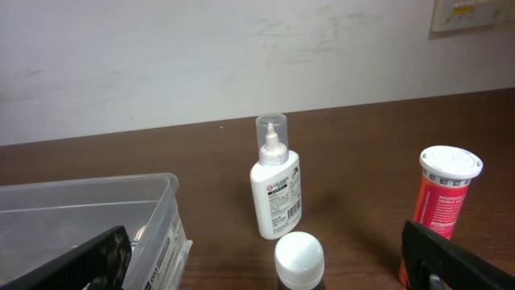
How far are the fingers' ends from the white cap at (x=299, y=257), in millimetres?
68 millimetres
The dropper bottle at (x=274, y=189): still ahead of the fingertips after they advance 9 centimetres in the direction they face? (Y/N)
Y
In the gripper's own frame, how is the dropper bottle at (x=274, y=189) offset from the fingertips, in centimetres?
right by 2 centimetres, then down by 8 centimetres, then forward by 15 centimetres
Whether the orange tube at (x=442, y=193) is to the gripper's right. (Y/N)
Y
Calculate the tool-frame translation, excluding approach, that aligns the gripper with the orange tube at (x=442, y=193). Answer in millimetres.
right by 124 millimetres, then down by 30 millimetres
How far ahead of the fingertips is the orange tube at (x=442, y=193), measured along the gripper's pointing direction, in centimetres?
7 centimetres
